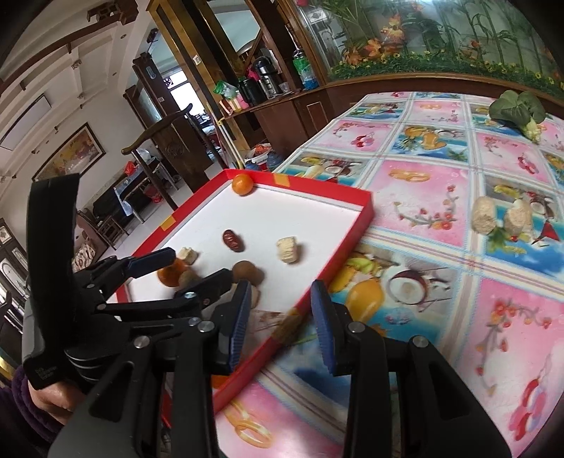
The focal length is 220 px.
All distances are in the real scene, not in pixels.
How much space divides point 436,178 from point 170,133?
3.739 feet

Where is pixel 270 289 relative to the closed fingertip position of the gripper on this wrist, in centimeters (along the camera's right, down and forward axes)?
(-0.9, 1.3, 5.3)

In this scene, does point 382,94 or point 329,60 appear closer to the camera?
point 382,94

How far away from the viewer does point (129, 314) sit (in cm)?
9.6

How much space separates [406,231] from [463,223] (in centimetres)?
6.0

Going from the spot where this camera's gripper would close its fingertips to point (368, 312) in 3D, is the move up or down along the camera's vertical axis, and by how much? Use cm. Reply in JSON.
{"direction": "down", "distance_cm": 2.1}

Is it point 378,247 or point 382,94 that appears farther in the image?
point 382,94

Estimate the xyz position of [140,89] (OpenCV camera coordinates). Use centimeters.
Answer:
(-278.1, -284.6, 294.6)

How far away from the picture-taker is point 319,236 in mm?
205

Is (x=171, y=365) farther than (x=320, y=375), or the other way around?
(x=320, y=375)

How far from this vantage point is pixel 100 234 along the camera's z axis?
109.08 inches

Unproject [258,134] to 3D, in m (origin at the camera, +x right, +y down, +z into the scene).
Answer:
(-0.214, -0.978, 2.009)

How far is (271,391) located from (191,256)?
0.571 ft

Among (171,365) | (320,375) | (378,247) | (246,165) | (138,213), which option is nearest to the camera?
(171,365)

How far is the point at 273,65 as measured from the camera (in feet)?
4.54

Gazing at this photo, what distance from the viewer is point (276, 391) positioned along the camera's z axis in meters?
0.12

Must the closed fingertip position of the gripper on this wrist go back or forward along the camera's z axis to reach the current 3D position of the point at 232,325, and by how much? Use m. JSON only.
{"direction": "back", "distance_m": 0.051}

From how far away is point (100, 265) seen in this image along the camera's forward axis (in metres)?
0.14

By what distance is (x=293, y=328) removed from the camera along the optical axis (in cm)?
14.3

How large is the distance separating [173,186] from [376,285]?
3.79 meters

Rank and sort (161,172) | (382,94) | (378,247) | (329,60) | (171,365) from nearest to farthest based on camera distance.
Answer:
(171,365), (378,247), (382,94), (329,60), (161,172)

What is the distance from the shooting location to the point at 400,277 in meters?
0.15

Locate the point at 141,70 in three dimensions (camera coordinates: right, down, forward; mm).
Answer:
(-2174, -2559, 2164)

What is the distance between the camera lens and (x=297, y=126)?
1375 millimetres

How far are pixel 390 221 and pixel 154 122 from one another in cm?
471.6

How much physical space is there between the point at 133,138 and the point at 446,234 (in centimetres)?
514.5

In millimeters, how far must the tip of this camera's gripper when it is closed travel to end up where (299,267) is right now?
62
